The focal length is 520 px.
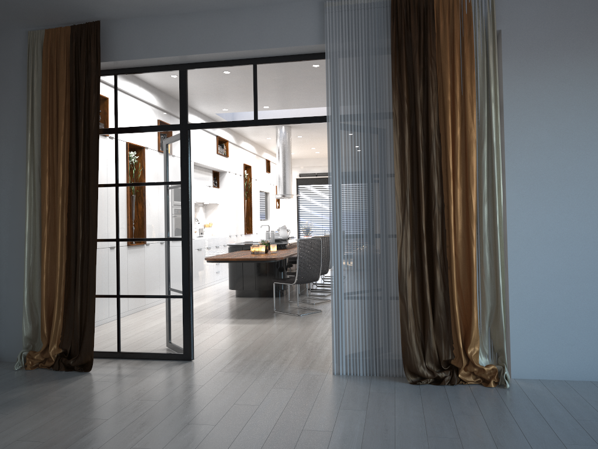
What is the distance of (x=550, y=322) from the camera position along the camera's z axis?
394 centimetres

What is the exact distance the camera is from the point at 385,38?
4169 mm

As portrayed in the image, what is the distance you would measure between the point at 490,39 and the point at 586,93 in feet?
2.70

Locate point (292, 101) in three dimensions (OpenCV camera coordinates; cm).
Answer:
(-6, -96, 456)

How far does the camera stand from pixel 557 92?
3957 millimetres

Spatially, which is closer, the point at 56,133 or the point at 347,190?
the point at 347,190

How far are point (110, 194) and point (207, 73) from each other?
1.45 meters

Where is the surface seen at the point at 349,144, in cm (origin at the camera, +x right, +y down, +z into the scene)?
(41, -54, 419)

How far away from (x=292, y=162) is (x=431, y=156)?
44.0 feet

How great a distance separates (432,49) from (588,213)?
5.65ft

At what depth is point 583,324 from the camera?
12.8 ft

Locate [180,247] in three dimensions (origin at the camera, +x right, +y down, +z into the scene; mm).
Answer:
(-1084, 334, 4721)

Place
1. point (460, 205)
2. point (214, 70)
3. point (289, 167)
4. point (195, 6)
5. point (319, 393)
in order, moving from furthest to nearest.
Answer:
1. point (289, 167)
2. point (214, 70)
3. point (195, 6)
4. point (460, 205)
5. point (319, 393)

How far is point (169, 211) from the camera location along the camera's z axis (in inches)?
187

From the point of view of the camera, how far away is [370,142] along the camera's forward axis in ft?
13.7

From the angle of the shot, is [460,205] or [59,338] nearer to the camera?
[460,205]

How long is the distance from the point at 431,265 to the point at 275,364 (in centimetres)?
161

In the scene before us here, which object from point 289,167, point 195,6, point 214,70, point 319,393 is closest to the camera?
point 319,393

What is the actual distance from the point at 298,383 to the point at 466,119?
2396mm

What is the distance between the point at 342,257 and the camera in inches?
165

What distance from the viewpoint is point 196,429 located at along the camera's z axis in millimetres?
3106

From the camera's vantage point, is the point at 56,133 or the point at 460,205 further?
the point at 56,133

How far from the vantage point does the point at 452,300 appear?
154 inches
